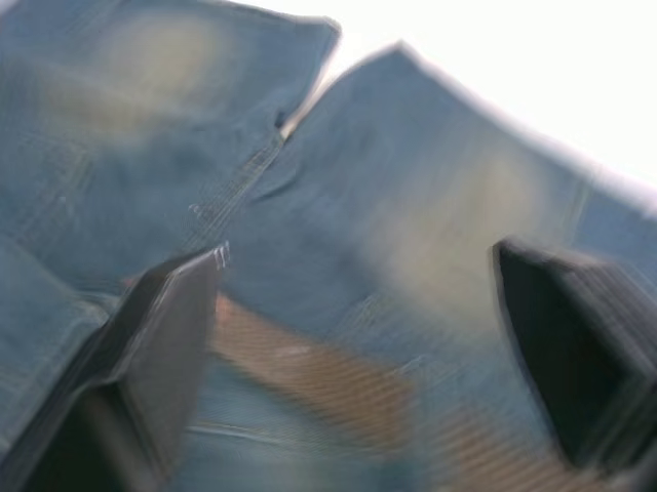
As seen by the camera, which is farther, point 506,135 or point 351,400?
point 506,135

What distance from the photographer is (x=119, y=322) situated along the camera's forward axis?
6.6 centimetres

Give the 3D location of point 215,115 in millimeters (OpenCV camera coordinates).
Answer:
(-75, -86, 279)

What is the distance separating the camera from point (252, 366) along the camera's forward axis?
18.0 centimetres

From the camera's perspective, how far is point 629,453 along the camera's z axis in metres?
0.061

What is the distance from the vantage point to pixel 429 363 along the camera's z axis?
0.191 metres

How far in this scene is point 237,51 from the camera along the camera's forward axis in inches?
13.04

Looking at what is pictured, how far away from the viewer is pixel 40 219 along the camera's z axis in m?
0.214

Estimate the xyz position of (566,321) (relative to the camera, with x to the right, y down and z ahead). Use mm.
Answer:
(42, 14, 70)

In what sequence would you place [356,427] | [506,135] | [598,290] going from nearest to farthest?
[598,290]
[356,427]
[506,135]

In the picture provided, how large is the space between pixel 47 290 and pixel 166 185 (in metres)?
0.084

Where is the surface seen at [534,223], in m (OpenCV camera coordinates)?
(0.134, -0.011, 0.257)

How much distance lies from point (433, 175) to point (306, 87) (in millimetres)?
118

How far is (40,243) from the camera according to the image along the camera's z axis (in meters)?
0.203

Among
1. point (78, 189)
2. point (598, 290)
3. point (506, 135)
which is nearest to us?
point (598, 290)

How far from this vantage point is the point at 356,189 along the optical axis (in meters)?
0.252

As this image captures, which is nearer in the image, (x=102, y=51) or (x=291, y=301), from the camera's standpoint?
(x=291, y=301)

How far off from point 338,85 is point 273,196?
0.130 m

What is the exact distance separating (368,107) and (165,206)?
0.165 metres

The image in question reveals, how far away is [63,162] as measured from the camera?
24.4 centimetres

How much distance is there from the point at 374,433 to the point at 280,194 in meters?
0.135

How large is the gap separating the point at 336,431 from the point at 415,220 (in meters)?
0.130

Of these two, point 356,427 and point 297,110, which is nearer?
point 356,427
